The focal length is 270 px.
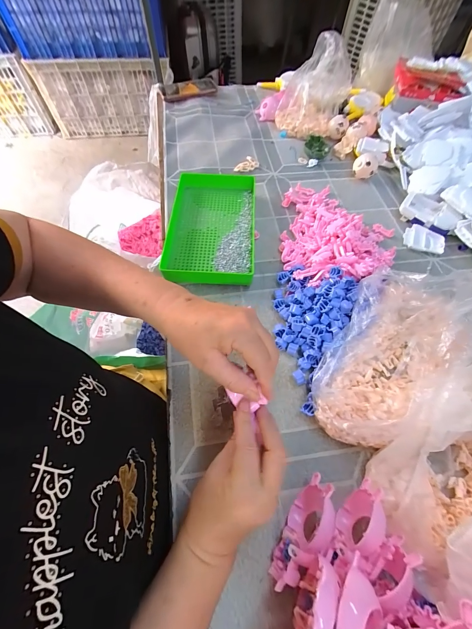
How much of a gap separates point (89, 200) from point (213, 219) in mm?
563

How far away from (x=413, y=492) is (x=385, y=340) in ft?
0.61

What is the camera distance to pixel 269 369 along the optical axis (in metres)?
0.26

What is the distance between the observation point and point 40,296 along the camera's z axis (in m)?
0.32

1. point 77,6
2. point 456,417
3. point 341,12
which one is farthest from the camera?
point 341,12

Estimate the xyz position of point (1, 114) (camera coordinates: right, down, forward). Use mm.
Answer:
(-1555, -1330, 1772)

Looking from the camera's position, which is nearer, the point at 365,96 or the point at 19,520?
the point at 19,520

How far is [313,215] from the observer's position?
49.7cm

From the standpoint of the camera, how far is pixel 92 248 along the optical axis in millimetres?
317

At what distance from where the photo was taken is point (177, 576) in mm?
228

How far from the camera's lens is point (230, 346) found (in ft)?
0.82

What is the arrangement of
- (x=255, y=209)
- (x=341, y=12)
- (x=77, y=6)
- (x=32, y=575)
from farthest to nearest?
(x=341, y=12), (x=77, y=6), (x=255, y=209), (x=32, y=575)

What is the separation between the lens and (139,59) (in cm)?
158.3

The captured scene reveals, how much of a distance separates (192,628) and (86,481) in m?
0.17

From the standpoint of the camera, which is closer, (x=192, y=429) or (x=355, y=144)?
(x=192, y=429)

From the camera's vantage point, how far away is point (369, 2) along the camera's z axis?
1.46 meters

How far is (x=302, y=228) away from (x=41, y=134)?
90.94 inches

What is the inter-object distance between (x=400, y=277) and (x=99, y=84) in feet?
7.04

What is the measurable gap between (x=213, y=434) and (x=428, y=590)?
25.2 centimetres

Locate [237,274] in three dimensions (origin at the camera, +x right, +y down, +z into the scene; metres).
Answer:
(0.002, -0.061, 0.411)

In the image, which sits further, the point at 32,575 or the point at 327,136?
the point at 327,136

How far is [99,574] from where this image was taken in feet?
0.53

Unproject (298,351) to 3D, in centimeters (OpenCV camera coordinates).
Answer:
(9.2, 5.5, 39.0)
